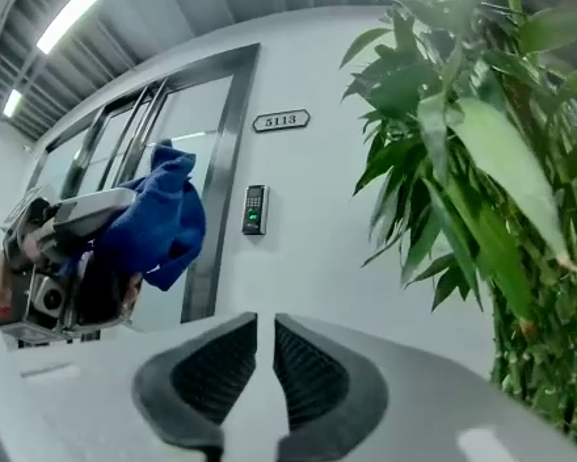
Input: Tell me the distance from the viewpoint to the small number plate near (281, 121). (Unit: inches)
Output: Depth: 32.1 inches.
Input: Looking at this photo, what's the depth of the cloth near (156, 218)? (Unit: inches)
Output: 4.8 inches or so.
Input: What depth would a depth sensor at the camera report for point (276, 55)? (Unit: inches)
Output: It's about 38.5 inches away.
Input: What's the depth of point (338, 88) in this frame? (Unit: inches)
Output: Estimated at 32.2 inches.
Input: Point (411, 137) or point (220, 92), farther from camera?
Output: Point (220, 92), it's more distant.
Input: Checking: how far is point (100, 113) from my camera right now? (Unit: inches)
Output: Approximately 51.1 inches.
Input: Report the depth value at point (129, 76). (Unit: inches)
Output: Somewhere near 57.0 inches.
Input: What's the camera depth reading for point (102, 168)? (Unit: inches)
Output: Looks like 43.7 inches.
